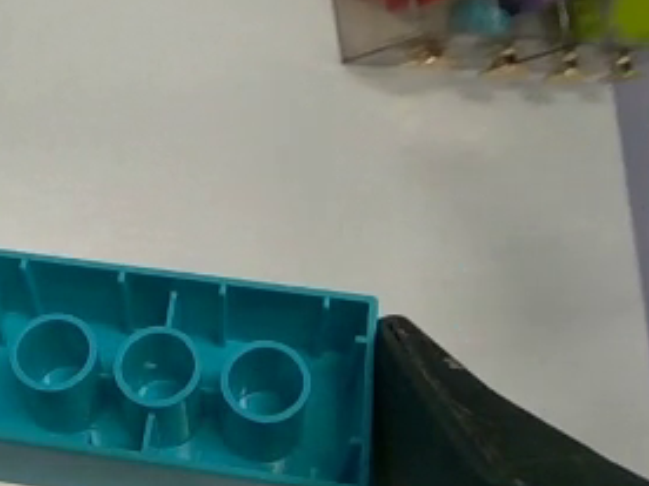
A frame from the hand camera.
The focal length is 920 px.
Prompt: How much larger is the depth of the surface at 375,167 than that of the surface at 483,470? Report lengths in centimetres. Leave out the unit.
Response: 48.1

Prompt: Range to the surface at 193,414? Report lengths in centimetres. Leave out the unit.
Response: 13.0

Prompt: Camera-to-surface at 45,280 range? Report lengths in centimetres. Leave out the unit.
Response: 14.0

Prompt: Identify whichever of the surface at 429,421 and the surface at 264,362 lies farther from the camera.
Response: surface at 264,362

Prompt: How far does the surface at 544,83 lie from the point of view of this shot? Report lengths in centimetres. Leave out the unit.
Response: 72.3

